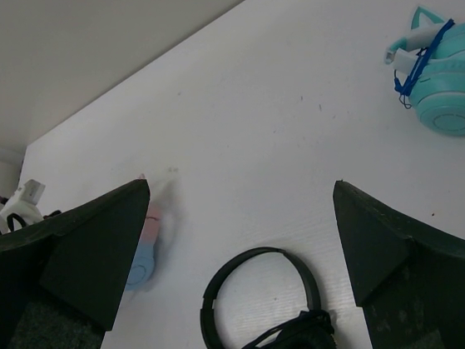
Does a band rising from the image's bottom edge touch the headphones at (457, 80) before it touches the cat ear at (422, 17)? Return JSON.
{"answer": "yes"}
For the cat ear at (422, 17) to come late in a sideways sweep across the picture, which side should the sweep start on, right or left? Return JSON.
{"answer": "left"}
